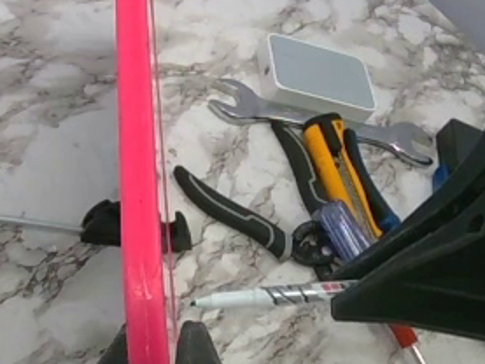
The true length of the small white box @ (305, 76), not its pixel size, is 10.8 cm.
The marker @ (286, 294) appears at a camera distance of 33.1 cm.
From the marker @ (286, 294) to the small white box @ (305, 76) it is 32.0 cm.
